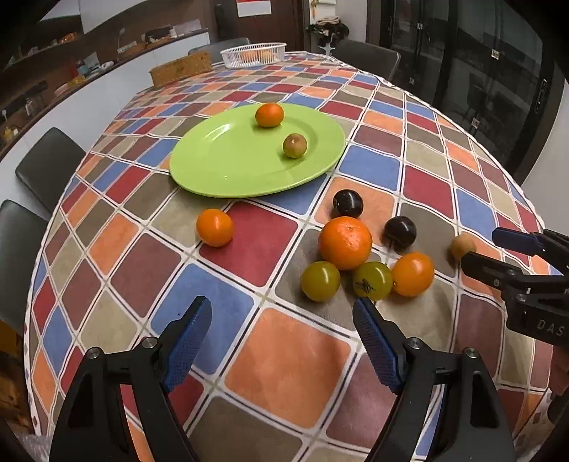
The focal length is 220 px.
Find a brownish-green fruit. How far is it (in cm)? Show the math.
Position in the image: (295, 145)
Edges: (282, 145), (307, 145)
Span in pixels = 307 - 282 = 25 px
Real span: about 2.6 cm
Distance = focal length * real span / span in pixels = 220 * 2.6 / 25 = 22.9 cm
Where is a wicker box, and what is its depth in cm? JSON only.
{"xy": [198, 63], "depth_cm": 60.5}
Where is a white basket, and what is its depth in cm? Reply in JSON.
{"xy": [242, 57], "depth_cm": 58.0}
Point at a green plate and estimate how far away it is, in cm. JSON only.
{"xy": [226, 156], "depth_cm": 25.0}
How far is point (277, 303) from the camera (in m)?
0.154
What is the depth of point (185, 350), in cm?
7.8
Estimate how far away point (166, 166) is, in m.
0.261
